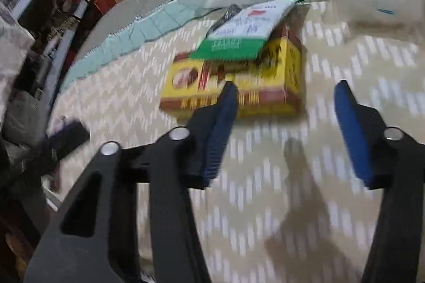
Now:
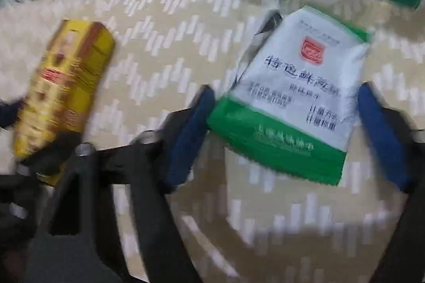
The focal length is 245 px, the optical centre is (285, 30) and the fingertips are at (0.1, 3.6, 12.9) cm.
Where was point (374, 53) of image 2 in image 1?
[301, 16]
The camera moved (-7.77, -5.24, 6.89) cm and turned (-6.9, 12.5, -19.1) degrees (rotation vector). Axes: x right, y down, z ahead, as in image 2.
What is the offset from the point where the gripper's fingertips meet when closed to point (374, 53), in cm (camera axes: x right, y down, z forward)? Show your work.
In image 1: (301, 16)
Lens distortion: small
Without the rotation = (301, 16) rotated by (6.9, -12.5, 19.1) degrees = (257, -17)
Parallax in x = 257 − 374 = -117 px
Pixels from centre = 257 − 285 = -28 px
Depth = (focal length × move right − pixels from centre × move ahead) / parallax = (245 × (-7.77) − (-28) × 6.89) / (-117) = (-1903.65 − (-192.92)) / (-117) = -1710.73 / (-117) = 14.6 cm
Right of the camera ≈ 5.6 cm
Down from the camera ≈ 1.4 cm
From the fingertips = (right, down, depth) − fingertips = (5.6, 1.4, 14.6) − (0.1, 3.6, 12.9) = (5.5, -2.2, 1.7) cm
Would the fingertips close on that exact spot? no
